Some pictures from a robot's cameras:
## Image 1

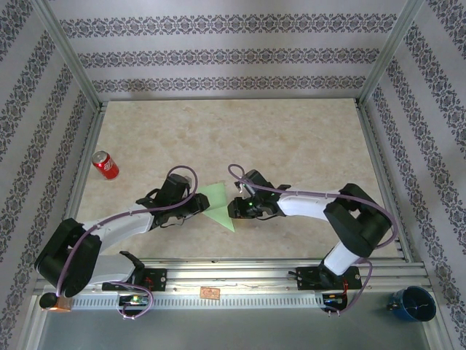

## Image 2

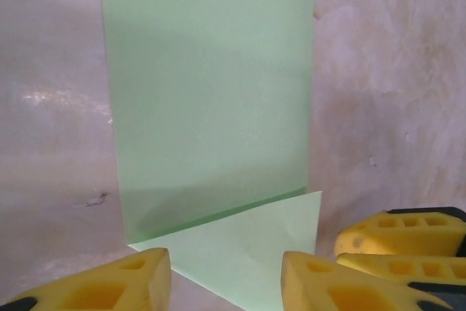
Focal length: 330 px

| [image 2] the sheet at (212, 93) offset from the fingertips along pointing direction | 2.4 inches |
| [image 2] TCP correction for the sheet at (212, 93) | 0.2 inches left, 1.3 inches up |
